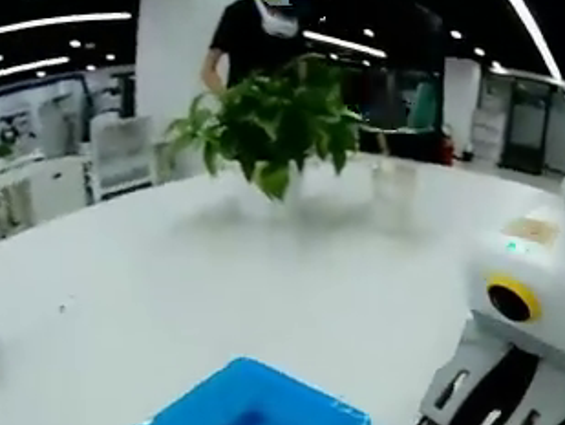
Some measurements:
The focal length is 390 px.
Point (198, 30) nearer to the lens than point (88, 242)?
=> no
Is point (262, 378) more distant from the camera than 0.6 m?
=> no
quick q: point (472, 350) farther from cam than point (119, 132)?
=> no
What is the true 3D distance from point (198, 30) to point (487, 409), in m?
=> Estimated: 2.998 m.
Camera-to-point (509, 418) range, in m?
=> I'd estimate 0.139 m.
I want to know how far point (487, 409) is from the camera. Give it in m.
=> Roughly 0.161 m from the viewpoint.
